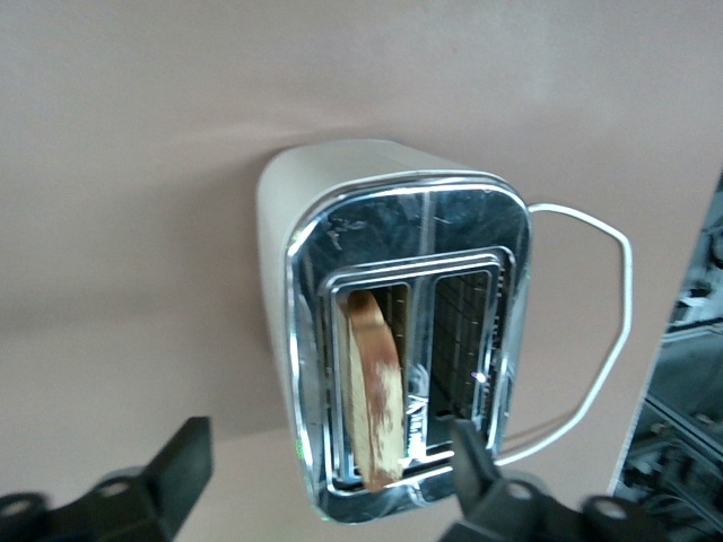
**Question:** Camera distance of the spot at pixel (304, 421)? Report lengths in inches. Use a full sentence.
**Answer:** From where the picture was taken, the spot at pixel (304, 421) is about 10.5 in away.

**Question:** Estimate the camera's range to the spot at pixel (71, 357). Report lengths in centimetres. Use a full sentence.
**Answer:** Seen from the camera, the spot at pixel (71, 357) lies at a depth of 37.9 cm.

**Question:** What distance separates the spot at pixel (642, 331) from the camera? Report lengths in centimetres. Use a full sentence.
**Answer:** The distance from the camera to the spot at pixel (642, 331) is 61.0 cm.

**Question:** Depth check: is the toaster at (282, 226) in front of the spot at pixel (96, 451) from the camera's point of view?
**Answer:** yes

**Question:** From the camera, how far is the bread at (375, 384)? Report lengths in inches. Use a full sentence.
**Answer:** The z-distance from the camera to the bread at (375, 384) is 8.6 in.

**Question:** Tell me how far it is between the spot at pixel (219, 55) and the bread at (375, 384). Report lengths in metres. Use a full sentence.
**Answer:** A string stretched from the spot at pixel (219, 55) to the bread at (375, 384) would measure 0.273 m.

